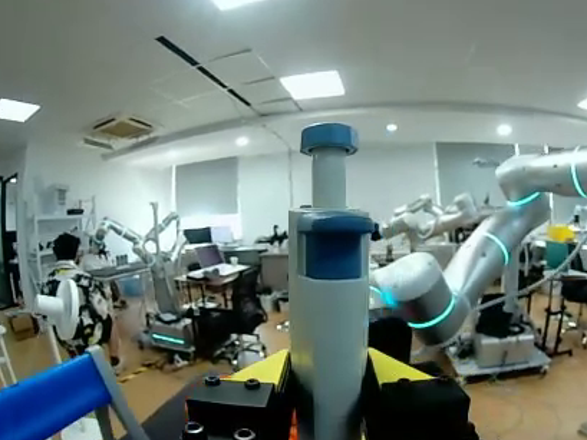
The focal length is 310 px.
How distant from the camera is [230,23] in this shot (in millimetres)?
1879

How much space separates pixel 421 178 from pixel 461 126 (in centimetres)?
122.4

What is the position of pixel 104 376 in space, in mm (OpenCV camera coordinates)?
(-258, 198, 307)

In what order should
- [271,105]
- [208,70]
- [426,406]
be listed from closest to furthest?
[426,406], [208,70], [271,105]

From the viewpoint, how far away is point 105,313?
187.4 centimetres

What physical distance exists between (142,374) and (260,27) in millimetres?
2868

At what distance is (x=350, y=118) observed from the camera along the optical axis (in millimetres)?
3830

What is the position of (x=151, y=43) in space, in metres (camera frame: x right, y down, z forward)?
(-1.165, -1.410, 1.946)

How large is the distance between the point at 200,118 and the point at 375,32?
8.439ft

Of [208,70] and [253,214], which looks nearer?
[208,70]

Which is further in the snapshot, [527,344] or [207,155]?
[207,155]

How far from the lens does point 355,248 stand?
0.265 feet

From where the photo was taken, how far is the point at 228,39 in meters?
2.09

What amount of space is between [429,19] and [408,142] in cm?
328.1

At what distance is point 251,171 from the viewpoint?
5.54 meters

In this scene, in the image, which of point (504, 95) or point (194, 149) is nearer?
point (504, 95)

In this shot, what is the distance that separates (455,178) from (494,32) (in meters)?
3.35

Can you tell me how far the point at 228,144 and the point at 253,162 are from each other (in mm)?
884

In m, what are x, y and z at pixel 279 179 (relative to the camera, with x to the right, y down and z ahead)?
(-0.260, -0.717, 5.421)

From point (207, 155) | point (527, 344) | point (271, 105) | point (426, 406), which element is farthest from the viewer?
point (207, 155)

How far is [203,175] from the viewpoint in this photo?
576.1 centimetres

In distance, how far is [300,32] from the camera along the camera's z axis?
2060mm

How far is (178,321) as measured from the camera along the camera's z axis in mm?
2573
